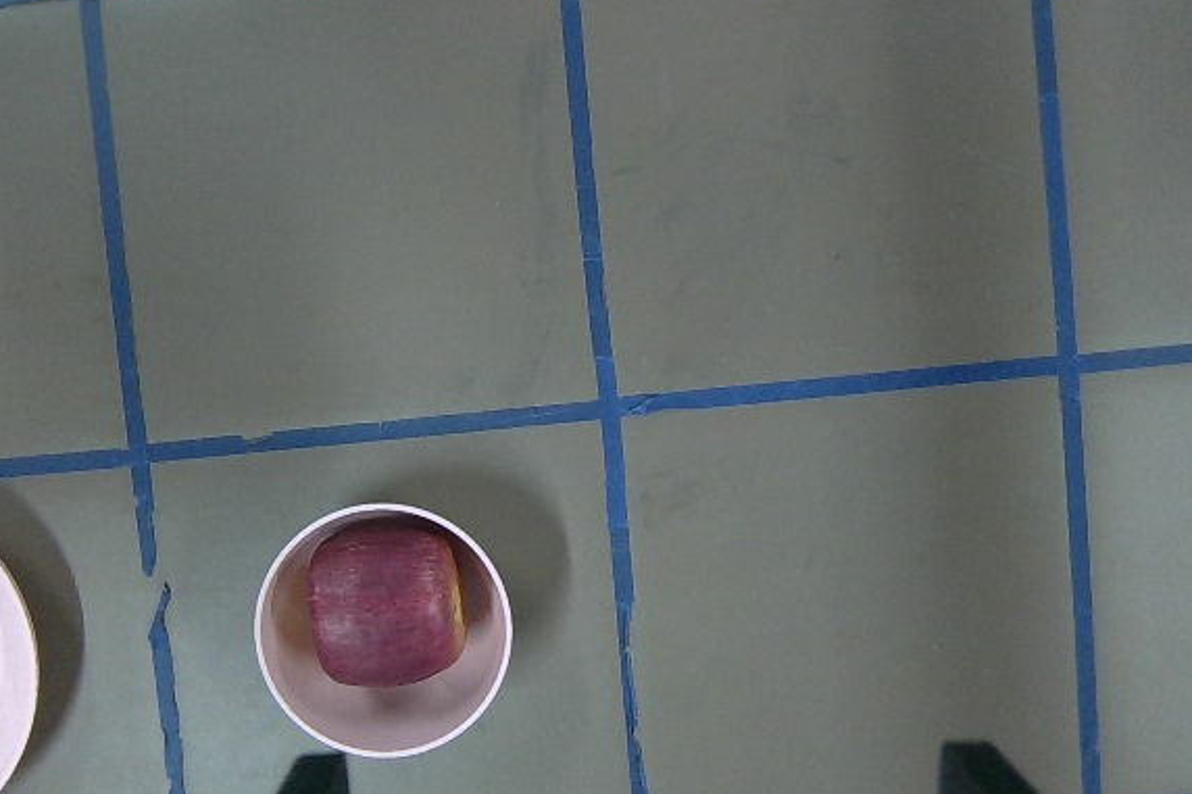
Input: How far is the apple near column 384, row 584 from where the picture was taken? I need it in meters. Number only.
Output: 0.449
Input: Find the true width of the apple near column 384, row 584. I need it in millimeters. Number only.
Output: 68
